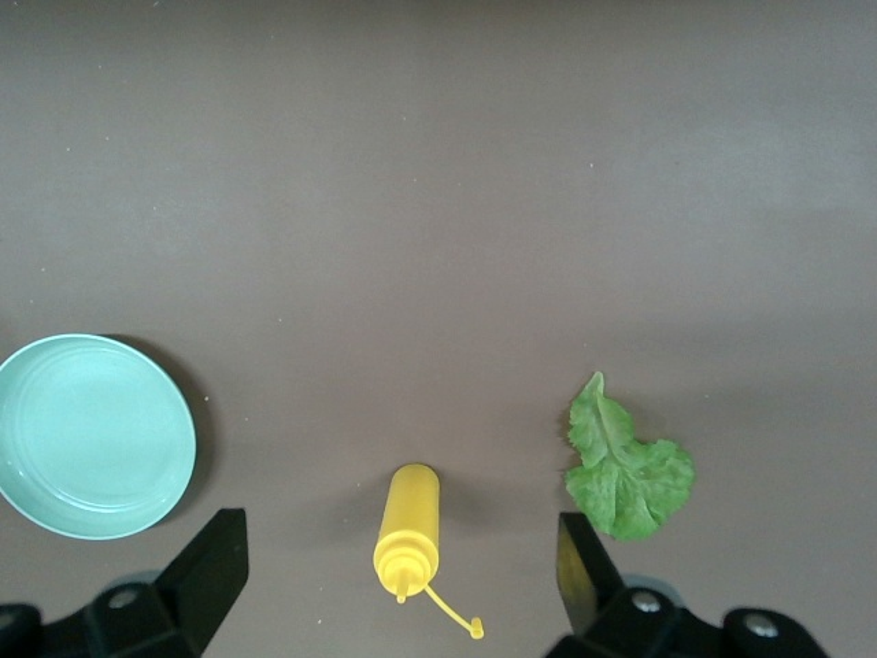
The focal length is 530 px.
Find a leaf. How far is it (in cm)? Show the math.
Pixel: (632, 483)
Endpoints: (570, 424), (669, 515)
Size in pixels = √((669 − 570)² + (515 − 424)²) = 134 px
Actual size ≈ 13.5 cm
Distance from the camera = focal length × actual size ÷ size in pixels = 530 × 13.5 ÷ 134 = 53.4 cm
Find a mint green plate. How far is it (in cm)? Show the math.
Pixel: (96, 421)
Endpoints: (97, 336), (97, 539)
Size in pixels = 539 − 336 = 203 px
Actual size ≈ 19.7 cm
Distance from the camera = focal length × actual size ÷ size in pixels = 530 × 19.7 ÷ 203 = 51.4 cm
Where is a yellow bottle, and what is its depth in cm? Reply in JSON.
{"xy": [406, 551], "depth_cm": 37.0}
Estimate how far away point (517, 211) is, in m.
0.479
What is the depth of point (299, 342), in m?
0.498
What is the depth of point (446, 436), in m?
0.511
